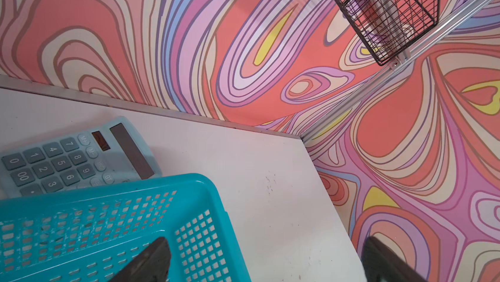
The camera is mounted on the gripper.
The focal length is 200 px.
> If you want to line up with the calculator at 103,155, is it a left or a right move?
Going by the photo, left.
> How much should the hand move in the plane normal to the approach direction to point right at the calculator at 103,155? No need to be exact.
Shift 24 centimetres left and 7 centimetres down.
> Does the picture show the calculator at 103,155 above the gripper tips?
Yes.
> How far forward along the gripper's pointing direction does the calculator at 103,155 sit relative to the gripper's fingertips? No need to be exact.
Approximately 19 centimetres.
